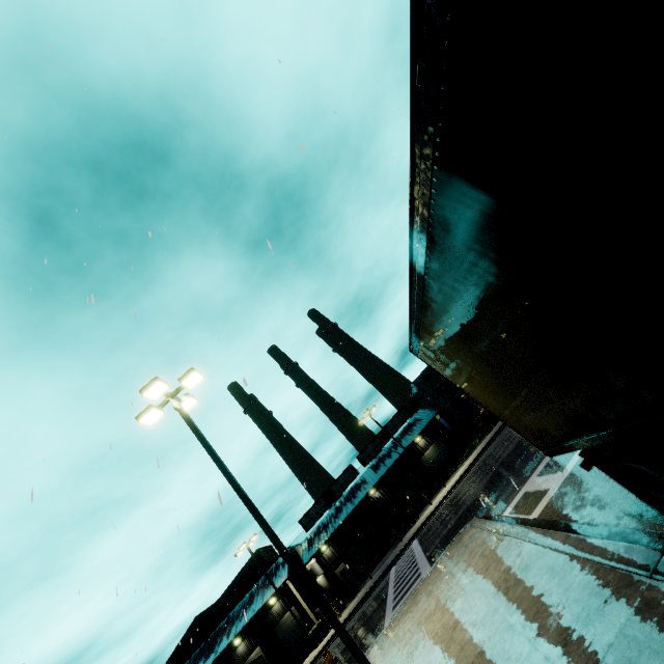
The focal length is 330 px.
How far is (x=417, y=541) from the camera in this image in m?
23.1

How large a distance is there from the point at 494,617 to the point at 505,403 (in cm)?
357

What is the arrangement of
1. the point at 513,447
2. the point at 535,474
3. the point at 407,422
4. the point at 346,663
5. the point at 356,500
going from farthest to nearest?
the point at 407,422
the point at 356,500
the point at 513,447
the point at 346,663
the point at 535,474

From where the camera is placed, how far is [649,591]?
3.17m

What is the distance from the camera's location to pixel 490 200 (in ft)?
8.34

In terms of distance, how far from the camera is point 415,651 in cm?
735

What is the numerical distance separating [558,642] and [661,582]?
1390mm

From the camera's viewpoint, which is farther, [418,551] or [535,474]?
[418,551]

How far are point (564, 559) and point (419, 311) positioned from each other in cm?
418

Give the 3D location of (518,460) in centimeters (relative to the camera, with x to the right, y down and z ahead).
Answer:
(782, 538, 1394)

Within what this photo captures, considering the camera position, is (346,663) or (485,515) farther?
(346,663)

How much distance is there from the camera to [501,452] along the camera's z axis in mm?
19172

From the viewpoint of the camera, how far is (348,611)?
25.9 m

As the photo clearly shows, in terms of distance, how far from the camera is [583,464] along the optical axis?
5.08 m

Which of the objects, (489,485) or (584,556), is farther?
(489,485)

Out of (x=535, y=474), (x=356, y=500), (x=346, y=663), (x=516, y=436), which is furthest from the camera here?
(x=356, y=500)

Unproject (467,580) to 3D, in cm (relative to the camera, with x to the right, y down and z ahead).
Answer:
(316, 580, 775)

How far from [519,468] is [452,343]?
10.7 m

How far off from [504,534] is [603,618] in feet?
15.7

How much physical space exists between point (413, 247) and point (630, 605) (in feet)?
13.8

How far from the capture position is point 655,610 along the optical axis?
2.98 metres

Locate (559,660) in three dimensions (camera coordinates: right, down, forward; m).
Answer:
(2.42, 3.49, 3.53)

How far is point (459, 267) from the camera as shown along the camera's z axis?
3.44m
